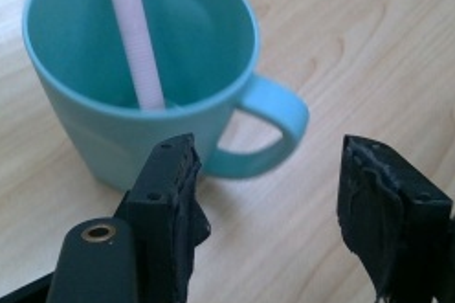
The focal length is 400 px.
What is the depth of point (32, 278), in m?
0.197
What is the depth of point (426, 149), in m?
0.276
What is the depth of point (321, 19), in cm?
31.5
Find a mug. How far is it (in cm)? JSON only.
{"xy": [116, 70], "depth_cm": 21.8}
